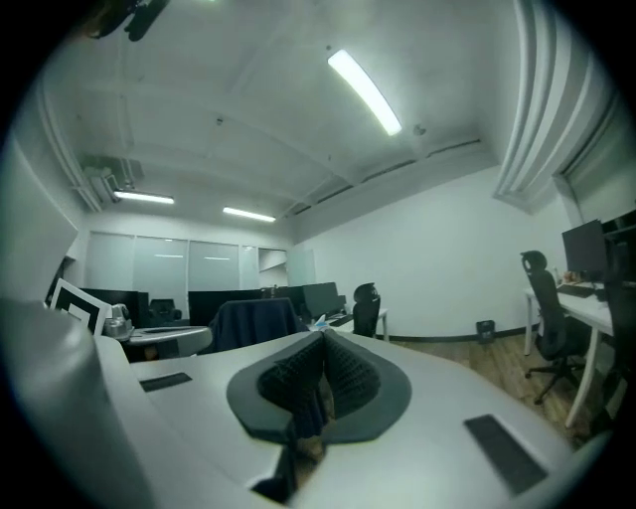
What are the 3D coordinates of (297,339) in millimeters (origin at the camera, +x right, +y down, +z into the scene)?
(-15, 56, 93)

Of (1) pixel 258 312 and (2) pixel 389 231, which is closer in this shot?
(1) pixel 258 312

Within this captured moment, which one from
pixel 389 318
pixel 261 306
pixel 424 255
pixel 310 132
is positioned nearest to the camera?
pixel 261 306

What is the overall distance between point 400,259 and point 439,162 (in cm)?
221.4

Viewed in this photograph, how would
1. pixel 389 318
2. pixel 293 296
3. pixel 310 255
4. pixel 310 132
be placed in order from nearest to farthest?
pixel 293 296 < pixel 310 132 < pixel 389 318 < pixel 310 255

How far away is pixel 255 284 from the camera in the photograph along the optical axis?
156.79 inches

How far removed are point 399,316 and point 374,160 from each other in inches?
133.07

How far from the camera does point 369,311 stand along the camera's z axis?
4.585 ft

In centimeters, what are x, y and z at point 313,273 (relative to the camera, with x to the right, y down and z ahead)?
(-18.9, 52.8, 432.3)

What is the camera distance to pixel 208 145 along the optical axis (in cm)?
212.4

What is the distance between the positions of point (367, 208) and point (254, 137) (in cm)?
281.9

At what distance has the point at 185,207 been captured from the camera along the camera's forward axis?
292.6 cm

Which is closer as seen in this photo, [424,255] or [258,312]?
[258,312]

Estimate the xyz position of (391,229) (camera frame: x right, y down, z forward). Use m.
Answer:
(1.500, -0.561, 2.998)

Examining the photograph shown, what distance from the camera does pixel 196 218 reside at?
10.237 feet

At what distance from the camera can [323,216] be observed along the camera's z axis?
4394 millimetres

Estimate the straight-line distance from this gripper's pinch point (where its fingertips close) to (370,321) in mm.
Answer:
1503

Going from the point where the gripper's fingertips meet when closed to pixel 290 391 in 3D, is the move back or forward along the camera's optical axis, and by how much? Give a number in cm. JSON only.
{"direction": "back", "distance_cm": 4.0}

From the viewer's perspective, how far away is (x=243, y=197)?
406.6 centimetres

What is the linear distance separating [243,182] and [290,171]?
1144mm

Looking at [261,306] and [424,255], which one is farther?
[424,255]

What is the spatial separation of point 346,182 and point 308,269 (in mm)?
2690

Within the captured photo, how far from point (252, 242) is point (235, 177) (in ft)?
6.083

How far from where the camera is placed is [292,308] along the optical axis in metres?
0.663

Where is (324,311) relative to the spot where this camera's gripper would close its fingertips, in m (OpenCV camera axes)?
(0.061, 0.641, 1.696)

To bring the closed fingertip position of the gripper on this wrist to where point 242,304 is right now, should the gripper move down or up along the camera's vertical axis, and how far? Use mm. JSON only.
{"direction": "down", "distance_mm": 142}

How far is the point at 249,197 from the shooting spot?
4094 mm
